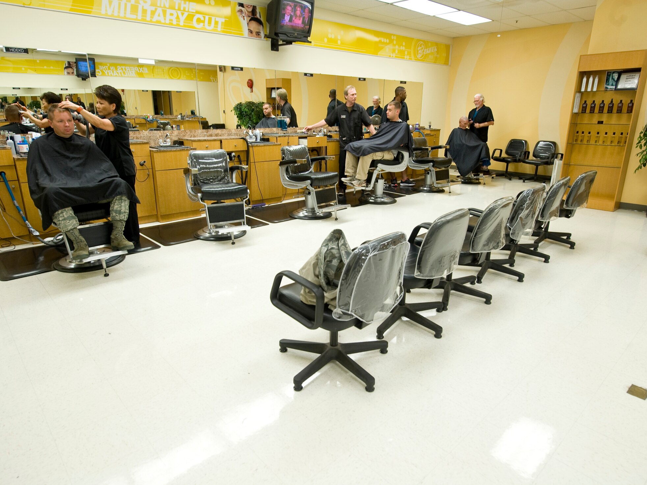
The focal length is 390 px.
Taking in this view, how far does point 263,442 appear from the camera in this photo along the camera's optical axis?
1.58 metres

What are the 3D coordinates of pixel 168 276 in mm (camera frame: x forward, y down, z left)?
(3145, 269, 1234)

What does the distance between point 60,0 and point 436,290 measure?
4.43 m

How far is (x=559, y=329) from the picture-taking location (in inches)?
96.5

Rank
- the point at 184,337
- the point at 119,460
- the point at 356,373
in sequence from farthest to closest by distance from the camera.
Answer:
the point at 184,337, the point at 356,373, the point at 119,460

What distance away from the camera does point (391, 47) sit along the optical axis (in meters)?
7.28

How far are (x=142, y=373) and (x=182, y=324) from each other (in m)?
0.49

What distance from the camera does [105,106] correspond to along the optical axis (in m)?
3.33

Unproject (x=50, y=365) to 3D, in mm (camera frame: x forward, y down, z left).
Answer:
(2028, 635, 1404)

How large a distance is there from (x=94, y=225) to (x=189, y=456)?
2.35 meters

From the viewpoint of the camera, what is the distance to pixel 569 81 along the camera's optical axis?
693 centimetres

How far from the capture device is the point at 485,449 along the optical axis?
1556mm

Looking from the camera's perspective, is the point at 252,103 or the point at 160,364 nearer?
the point at 160,364

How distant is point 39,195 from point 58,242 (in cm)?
77

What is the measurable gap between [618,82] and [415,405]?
5707mm

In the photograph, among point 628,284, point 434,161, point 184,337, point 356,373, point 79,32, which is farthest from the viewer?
point 434,161

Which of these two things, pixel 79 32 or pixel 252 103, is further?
pixel 252 103

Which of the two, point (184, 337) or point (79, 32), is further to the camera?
point (79, 32)

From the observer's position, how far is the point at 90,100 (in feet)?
13.9

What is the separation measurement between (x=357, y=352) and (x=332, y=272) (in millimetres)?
602

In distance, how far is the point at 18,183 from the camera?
3.67 m

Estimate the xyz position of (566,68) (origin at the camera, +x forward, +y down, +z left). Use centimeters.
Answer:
(693, -306, -427)

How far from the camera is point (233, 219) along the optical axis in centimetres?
404
